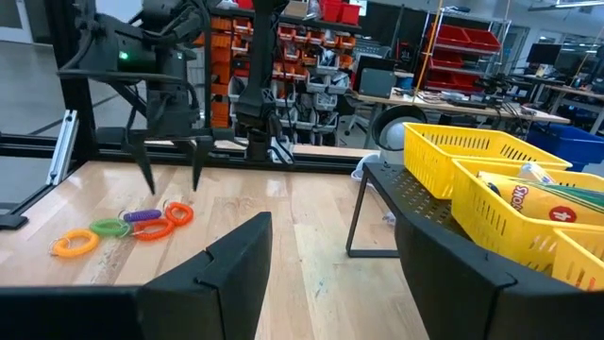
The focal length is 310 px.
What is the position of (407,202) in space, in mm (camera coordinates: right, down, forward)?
(111, 33, 323)

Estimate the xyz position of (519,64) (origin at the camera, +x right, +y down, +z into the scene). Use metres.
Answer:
(3.532, -1.739, 4.902)

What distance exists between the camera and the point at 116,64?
0.344 m

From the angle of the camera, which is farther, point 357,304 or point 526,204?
point 357,304

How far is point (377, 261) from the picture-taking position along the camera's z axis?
464mm

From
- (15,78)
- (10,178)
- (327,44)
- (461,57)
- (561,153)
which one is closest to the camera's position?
(10,178)

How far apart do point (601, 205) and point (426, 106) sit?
223.7cm

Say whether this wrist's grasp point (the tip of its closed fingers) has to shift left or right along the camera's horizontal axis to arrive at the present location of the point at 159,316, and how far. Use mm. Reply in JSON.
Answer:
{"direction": "left", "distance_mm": 29}

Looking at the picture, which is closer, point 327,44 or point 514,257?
point 514,257

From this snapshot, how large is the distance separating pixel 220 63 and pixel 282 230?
2309 mm

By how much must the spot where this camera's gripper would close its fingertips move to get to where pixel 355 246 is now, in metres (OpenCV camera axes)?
(0.073, 0.103, 0.378)

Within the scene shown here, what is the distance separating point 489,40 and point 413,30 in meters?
1.065

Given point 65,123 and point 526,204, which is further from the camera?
point 65,123

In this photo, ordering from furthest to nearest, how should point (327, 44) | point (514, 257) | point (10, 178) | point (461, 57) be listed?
1. point (461, 57)
2. point (327, 44)
3. point (10, 178)
4. point (514, 257)

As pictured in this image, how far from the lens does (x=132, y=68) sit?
365mm

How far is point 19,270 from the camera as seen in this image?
1.205 feet

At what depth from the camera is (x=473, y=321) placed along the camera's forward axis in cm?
6.4

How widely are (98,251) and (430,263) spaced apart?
46.2 centimetres

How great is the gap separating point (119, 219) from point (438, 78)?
4745 mm

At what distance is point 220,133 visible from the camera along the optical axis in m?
0.443

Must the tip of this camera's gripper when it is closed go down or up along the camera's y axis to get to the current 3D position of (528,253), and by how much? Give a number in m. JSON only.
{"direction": "down", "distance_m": 0.040}

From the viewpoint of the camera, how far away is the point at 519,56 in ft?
15.989

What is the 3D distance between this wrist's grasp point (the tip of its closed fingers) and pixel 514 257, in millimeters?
187

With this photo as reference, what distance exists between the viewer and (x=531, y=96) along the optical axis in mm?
4669

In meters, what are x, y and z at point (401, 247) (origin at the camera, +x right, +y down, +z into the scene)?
(0.032, 0.025, 0.099)

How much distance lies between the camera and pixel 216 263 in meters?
0.067

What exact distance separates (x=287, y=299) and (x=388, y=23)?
5.040 m
